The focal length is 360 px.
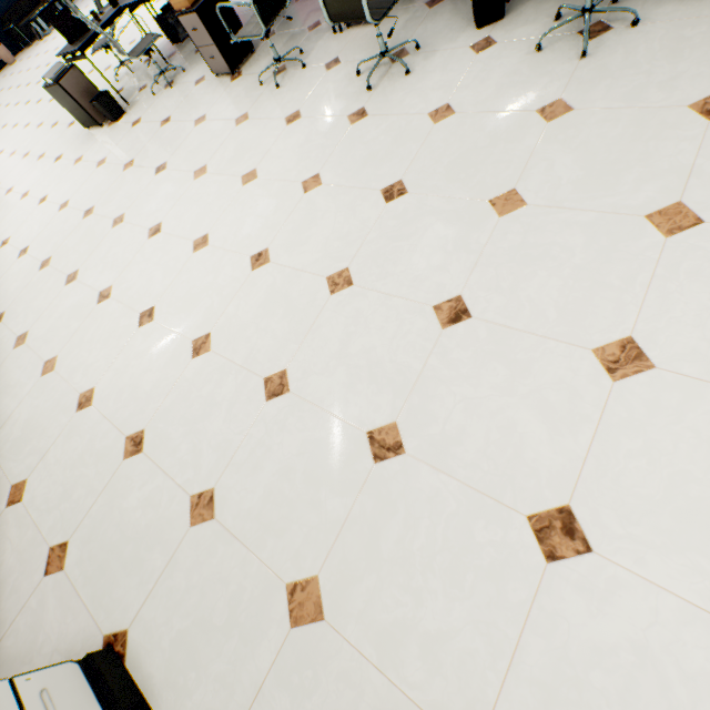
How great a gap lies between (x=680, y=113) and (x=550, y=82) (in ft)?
2.61

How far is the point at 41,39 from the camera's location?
448 inches

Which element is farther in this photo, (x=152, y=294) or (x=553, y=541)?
(x=152, y=294)

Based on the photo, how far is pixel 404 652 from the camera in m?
1.32

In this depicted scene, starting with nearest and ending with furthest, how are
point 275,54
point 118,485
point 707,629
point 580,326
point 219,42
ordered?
point 707,629 < point 580,326 < point 118,485 < point 275,54 < point 219,42

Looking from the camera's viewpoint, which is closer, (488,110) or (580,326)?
(580,326)

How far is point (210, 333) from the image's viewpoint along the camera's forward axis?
246 cm

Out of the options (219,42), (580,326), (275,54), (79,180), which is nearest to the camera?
(580,326)

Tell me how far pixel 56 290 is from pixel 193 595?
3.46 m

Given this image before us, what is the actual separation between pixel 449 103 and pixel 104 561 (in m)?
3.68

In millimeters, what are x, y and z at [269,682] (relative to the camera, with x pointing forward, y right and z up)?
(1436, -348, -1326)

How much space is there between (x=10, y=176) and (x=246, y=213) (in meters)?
6.08

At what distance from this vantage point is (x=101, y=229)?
3818 mm

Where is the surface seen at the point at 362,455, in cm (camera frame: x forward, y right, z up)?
(170, 3, -48)

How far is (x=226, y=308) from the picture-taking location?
2.51 meters

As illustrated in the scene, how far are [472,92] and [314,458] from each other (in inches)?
107

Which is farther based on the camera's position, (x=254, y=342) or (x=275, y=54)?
(x=275, y=54)

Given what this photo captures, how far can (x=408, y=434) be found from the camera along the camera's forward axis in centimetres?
166

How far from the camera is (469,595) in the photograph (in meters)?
1.32

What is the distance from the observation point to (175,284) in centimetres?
287

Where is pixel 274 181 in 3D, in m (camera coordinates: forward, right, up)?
(2.98, -0.68, 1.46)

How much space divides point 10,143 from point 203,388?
343 inches

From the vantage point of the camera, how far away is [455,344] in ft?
5.78
